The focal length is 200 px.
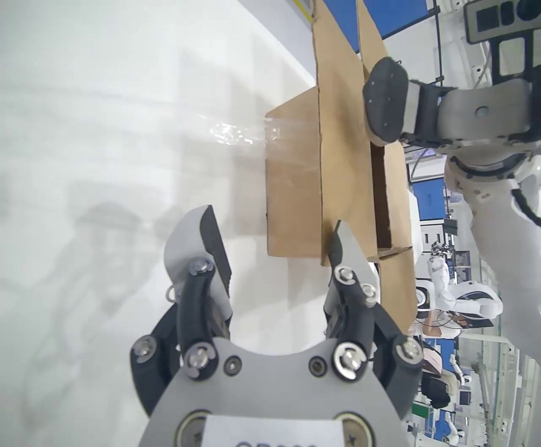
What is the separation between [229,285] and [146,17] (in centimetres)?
32.1

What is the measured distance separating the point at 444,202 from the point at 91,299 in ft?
24.549

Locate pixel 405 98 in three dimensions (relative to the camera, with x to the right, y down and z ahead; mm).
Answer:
(95, -91, 143)

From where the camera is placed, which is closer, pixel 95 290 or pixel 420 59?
pixel 95 290

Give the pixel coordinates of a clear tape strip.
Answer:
[236,133]

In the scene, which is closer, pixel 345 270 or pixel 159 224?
pixel 345 270

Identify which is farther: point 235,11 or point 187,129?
point 235,11

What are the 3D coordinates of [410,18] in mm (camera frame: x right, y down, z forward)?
(1504, -2297, 2013)

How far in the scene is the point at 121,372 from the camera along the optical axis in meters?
0.166

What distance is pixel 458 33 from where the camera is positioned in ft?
12.513

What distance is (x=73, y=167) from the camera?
6.07 inches

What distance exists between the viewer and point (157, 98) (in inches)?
8.18

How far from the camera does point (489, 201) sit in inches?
8.14

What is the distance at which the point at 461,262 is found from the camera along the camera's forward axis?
197.51 inches

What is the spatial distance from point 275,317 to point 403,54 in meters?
3.676

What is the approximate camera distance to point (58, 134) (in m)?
0.148

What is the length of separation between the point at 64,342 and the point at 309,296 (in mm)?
349

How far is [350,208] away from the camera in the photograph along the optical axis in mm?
184
